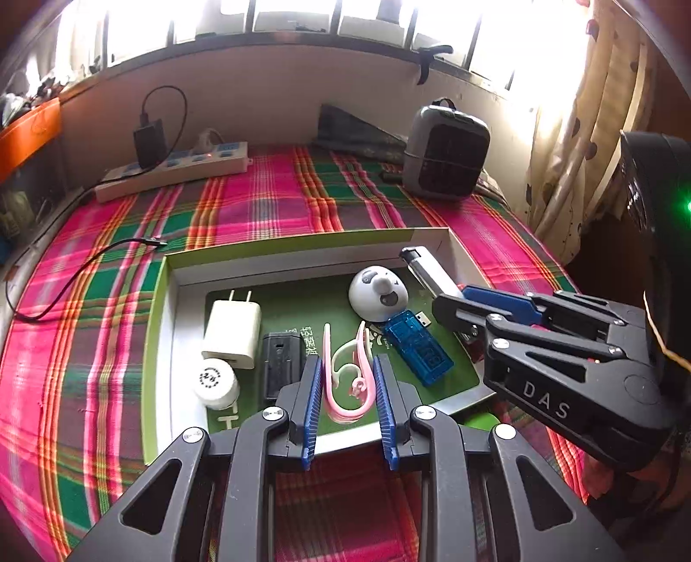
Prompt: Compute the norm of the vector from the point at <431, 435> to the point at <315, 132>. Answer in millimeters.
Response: About 480 millimeters

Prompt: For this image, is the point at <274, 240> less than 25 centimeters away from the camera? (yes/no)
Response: Yes

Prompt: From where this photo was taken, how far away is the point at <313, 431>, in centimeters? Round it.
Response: About 8 centimeters

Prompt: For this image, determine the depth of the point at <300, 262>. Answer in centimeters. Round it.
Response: About 21 centimeters

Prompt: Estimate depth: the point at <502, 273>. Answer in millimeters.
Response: About 264 millimeters

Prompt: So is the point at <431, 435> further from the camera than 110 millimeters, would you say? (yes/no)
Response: No

